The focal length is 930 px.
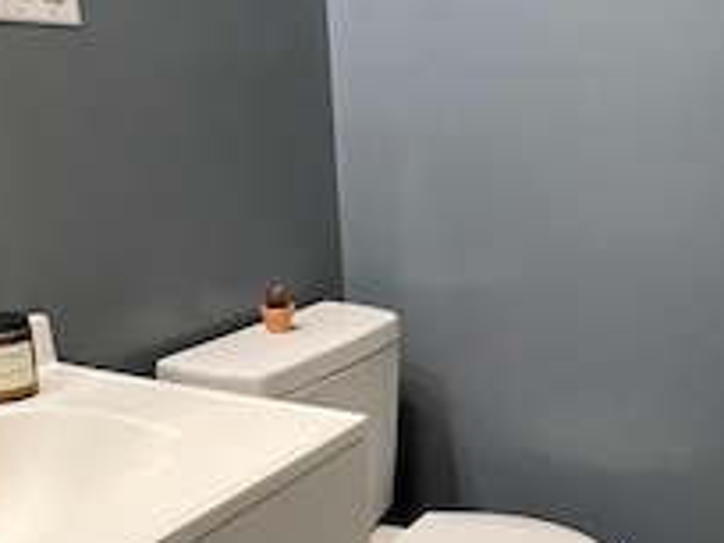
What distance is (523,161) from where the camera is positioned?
5.18 ft

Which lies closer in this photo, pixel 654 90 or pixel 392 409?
pixel 654 90

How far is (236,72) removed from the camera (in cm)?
160

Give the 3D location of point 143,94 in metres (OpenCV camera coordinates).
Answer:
(-0.29, -0.25, 1.46)

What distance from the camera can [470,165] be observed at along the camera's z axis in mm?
1641

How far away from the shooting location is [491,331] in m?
1.68

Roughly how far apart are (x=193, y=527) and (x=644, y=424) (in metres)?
0.95

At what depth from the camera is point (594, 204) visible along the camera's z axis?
1.52 meters

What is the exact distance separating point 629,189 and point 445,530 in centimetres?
64

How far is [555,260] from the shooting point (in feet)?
5.18

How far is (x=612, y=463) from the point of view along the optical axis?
5.22ft

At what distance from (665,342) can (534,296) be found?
0.25 meters

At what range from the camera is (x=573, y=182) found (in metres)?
1.53

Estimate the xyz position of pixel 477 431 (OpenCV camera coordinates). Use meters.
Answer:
(0.23, 0.30, 1.74)

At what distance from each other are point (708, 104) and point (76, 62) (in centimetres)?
89

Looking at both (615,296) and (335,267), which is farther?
(335,267)

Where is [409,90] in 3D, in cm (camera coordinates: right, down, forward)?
(10, -31, 168)

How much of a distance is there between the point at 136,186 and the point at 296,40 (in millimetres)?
414

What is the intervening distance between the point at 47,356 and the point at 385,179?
678 millimetres

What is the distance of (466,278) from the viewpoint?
1.69 metres
